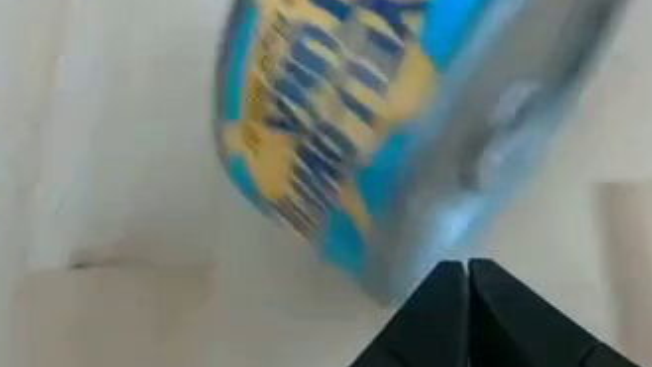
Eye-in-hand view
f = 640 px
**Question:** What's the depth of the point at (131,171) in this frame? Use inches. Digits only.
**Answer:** 6.4

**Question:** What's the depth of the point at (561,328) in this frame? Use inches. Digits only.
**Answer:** 3.0

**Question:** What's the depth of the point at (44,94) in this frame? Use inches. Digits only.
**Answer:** 6.9

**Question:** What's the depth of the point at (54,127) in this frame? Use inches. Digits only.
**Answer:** 6.7

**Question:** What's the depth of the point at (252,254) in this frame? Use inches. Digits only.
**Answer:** 5.9

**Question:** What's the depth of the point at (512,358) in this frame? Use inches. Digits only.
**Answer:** 2.9

